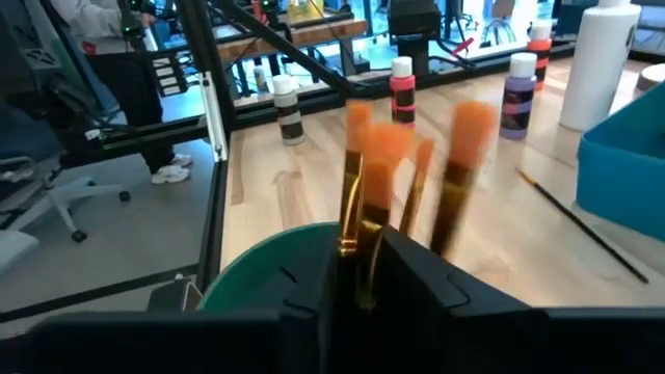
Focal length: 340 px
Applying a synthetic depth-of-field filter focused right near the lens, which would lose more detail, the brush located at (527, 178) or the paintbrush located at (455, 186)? the brush
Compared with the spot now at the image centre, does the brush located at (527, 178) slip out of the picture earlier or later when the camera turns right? later
